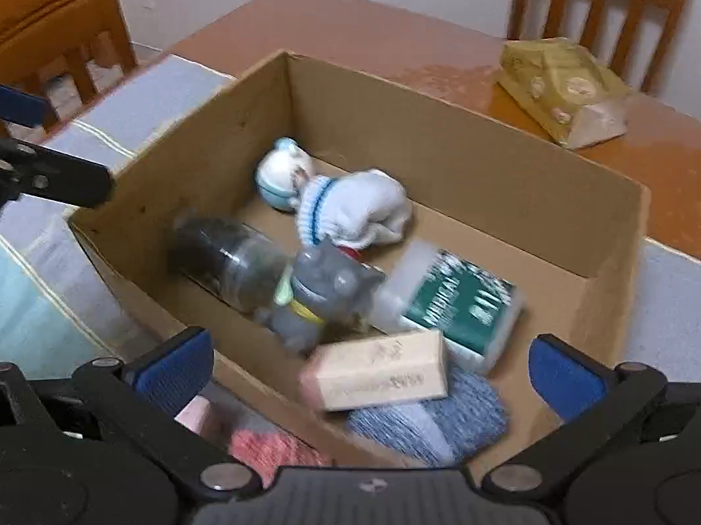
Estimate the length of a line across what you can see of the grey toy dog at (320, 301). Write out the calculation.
True span ≈ 6.7 cm
Endpoints: (291, 349), (348, 256)
Apparent span = sqrt((348 - 291)^2 + (349 - 256)^2) = 109 px
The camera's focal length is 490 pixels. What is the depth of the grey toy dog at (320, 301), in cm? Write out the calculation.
Depth = focal length * true span / apparent span = 490 * 6.7 / 109 = 30.1 cm
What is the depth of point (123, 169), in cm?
27.1
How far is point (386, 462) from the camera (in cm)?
17.7
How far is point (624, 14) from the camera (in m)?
0.91
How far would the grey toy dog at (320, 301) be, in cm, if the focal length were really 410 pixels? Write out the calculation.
Depth = focal length * true span / apparent span = 410 * 6.7 / 109 = 25.2 cm
